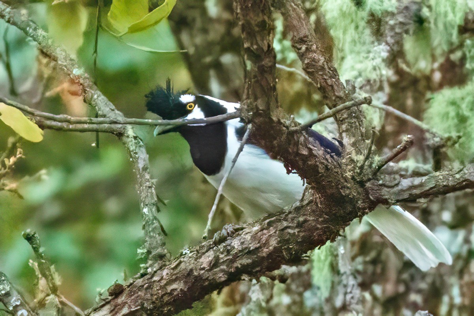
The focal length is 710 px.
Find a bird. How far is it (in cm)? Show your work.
Pixel: (270, 173)
Edge pixels: (147, 105), (448, 264)
Span in pixels = √((448 − 147)² + (264 − 105)²) = 340 px
Real span ≈ 31.4 cm
Distance = focal length × real span / span in pixels = 710 × 31.4 / 340 = 65.6 cm
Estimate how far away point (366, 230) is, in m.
0.789
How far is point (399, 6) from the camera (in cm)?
72.9
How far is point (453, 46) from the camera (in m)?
0.756
